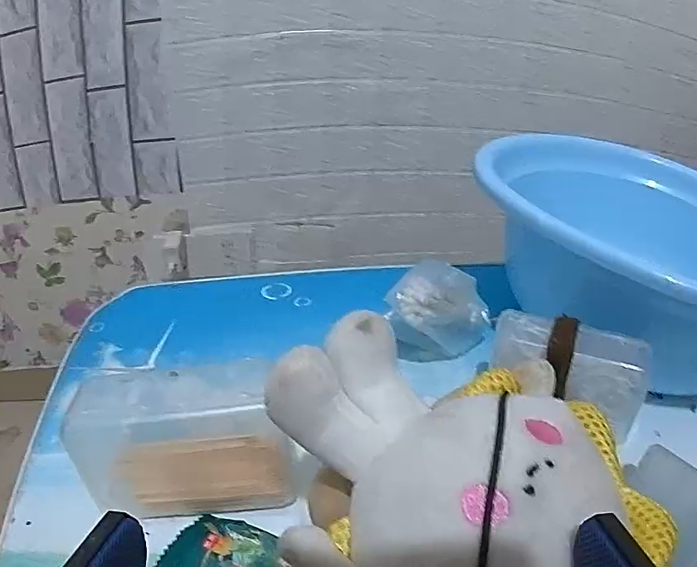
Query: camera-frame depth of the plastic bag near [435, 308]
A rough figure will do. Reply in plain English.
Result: Roughly 27 centimetres from the viewpoint.
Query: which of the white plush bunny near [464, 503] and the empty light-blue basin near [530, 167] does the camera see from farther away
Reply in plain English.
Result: The empty light-blue basin is further.
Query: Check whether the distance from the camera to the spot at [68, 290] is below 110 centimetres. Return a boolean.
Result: True
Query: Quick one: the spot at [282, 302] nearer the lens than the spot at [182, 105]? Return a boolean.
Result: True
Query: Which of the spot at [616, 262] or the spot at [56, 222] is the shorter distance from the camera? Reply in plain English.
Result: The spot at [616, 262] sits closer.
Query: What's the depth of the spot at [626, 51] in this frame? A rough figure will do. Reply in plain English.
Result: About 70 centimetres from the camera.
